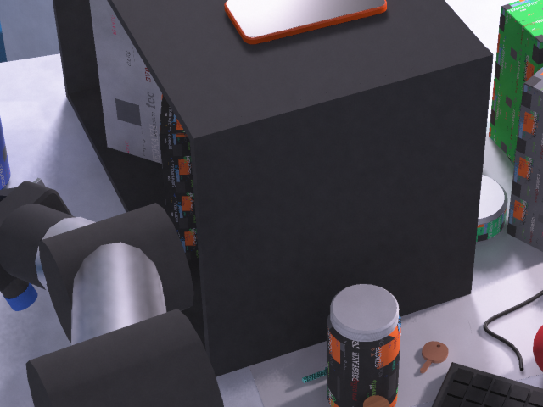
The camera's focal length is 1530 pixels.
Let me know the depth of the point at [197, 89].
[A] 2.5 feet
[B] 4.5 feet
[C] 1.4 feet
B

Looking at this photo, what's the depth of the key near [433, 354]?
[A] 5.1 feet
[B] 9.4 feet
A

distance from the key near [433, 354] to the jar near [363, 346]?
0.5 feet

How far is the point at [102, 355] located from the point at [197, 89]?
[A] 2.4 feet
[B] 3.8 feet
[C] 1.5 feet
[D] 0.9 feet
C

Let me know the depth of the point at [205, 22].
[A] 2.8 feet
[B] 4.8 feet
B

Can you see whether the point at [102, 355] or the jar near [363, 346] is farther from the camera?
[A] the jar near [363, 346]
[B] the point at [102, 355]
A

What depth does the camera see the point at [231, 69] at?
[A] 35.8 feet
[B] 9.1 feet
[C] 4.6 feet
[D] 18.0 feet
C

